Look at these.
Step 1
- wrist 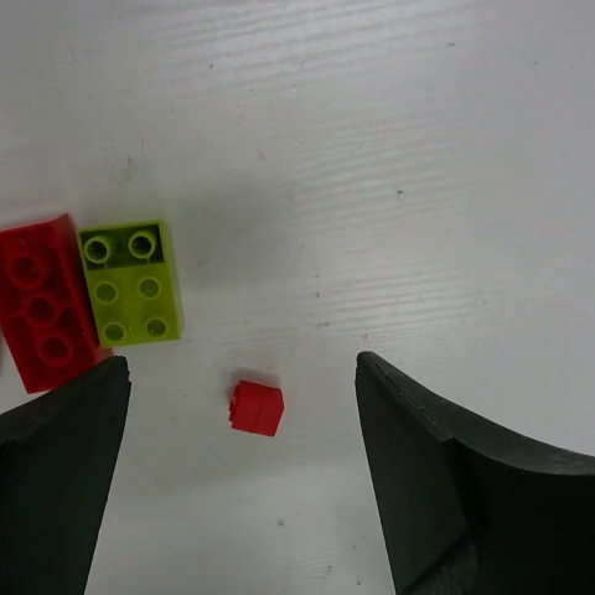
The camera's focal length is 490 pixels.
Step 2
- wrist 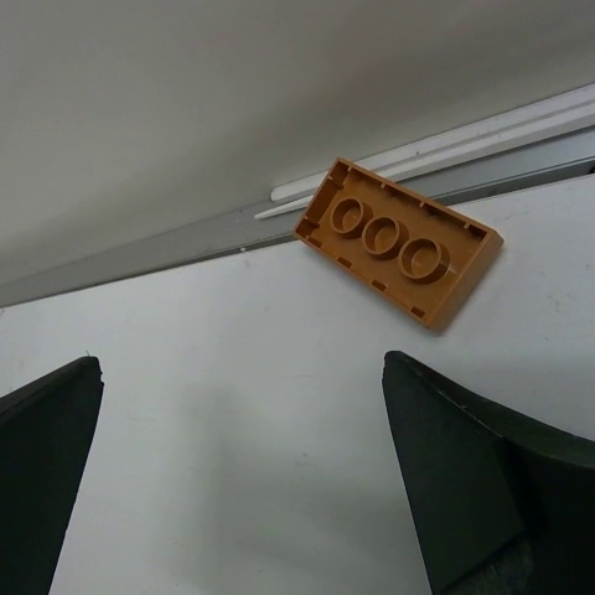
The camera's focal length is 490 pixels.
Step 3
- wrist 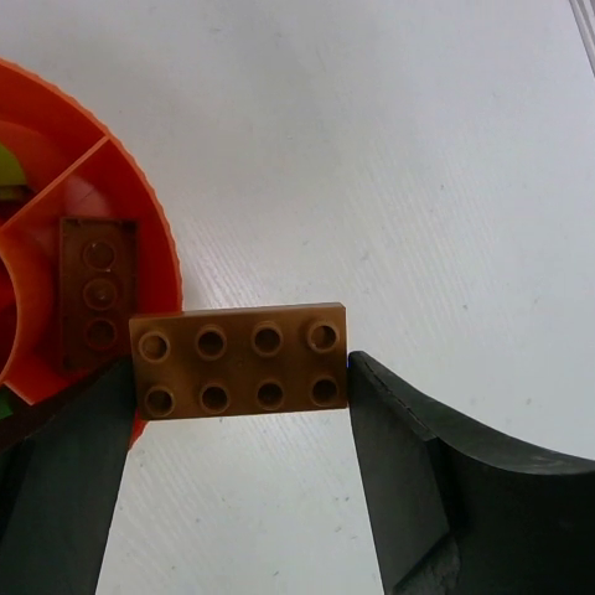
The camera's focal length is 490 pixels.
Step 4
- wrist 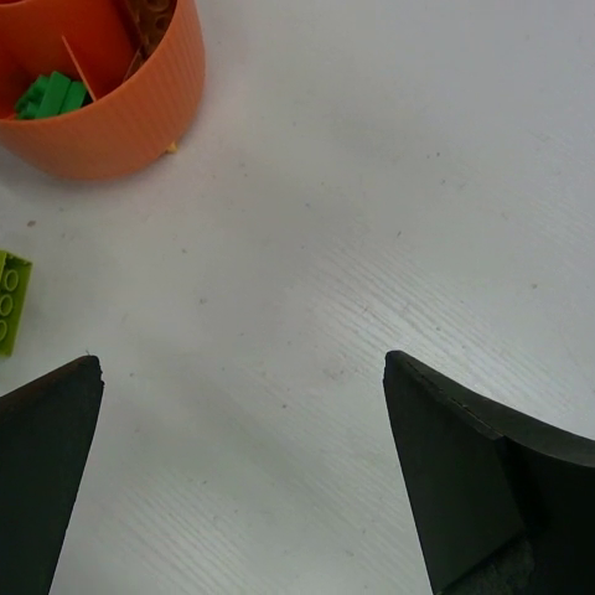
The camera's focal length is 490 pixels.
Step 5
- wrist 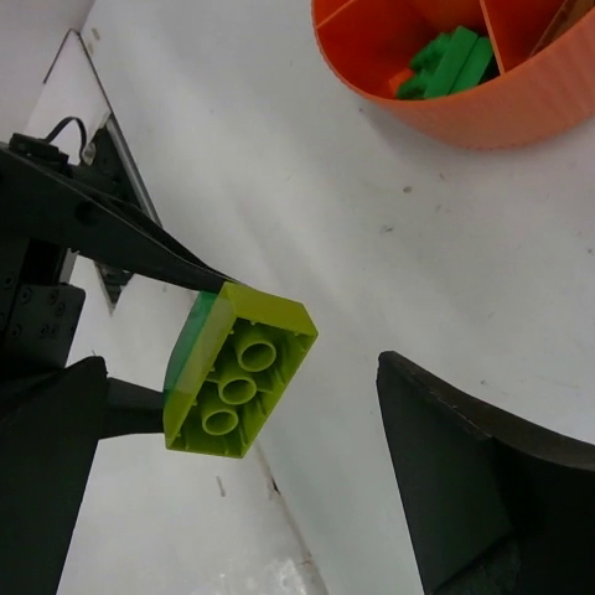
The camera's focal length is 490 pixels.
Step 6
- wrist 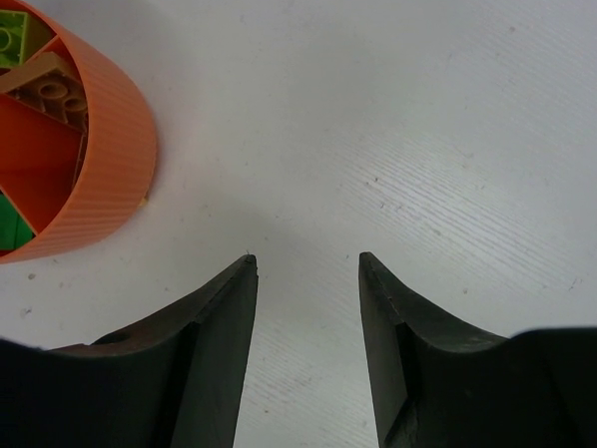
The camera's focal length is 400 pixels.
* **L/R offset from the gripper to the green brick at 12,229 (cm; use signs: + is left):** 17.2
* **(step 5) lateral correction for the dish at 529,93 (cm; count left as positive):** -11.0
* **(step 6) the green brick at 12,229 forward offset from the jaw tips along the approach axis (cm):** 5.6
